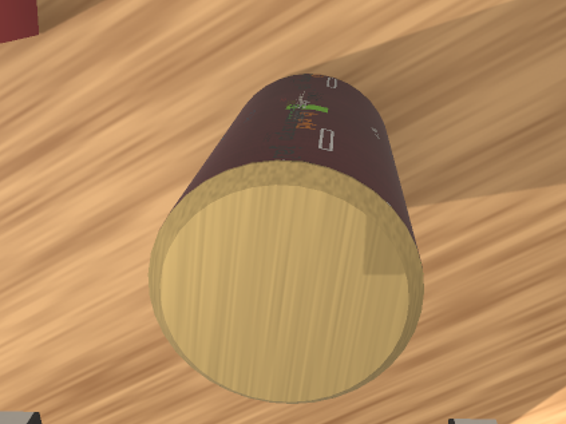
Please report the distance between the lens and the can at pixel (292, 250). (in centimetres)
about 13.4 centimetres
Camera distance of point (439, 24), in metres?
about 0.227 metres
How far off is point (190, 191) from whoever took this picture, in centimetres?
about 13.5 centimetres
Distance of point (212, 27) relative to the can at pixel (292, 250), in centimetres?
about 13.4 centimetres
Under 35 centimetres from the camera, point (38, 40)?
yes
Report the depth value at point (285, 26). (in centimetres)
about 23.3 centimetres
